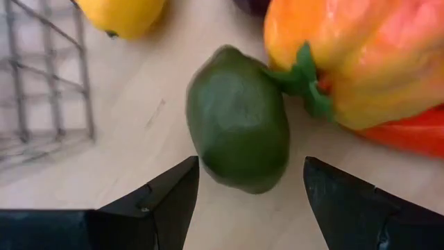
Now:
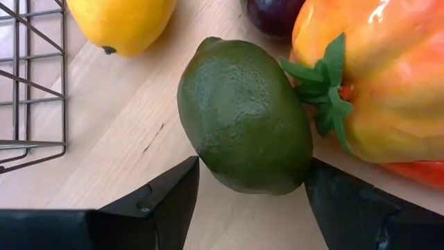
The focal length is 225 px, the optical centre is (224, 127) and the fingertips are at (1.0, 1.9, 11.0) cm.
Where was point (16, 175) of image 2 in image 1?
[50, 161]
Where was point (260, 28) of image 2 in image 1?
[247, 12]
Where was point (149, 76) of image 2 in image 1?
[148, 57]
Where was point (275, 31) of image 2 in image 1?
[258, 13]
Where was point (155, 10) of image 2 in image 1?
out of view
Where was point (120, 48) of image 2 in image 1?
[121, 31]
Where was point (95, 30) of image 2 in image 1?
[99, 16]
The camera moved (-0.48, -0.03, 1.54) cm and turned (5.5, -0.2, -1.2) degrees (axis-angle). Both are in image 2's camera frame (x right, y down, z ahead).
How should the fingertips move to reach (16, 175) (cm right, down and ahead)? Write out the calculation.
Same point in image 1: (50, 161)
Lens distortion: too large to triangulate
Estimated depth ≈ 13.8 cm
Right of the camera ≈ -12.9 cm
Down from the camera ≈ 3.0 cm
From the fingertips = (right, down, depth) - fingertips = (-12.9, 3.0, 13.8) - (1.0, 1.9, 11.0) = (-13.9, 1.1, 2.8) cm
Between the fingers? no
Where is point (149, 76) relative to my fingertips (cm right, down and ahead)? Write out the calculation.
Same point in image 1: (148, 57)
Lens distortion: small
With the camera's turn undone = (148, 57) rotated by (-5.5, 0.2, 1.2) degrees = (152, 79)
Parallax in x = 152 - 149 = 3 px, too small to triangulate
Estimated depth ≈ 13.4 cm
Right of the camera = (x - centre x) · depth / focal length = (149 - 224) · 13.4 / 225 = -4.5 cm
Down from the camera = (y - centre y) · depth / focal length = (76 - 127) · 13.4 / 225 = -3.0 cm
From the fingertips = (right, down, depth) - fingertips = (-4.5, -3.0, 13.4) - (1.0, 1.9, 11.0) = (-5.5, -4.9, 2.4) cm
Between the fingers? no
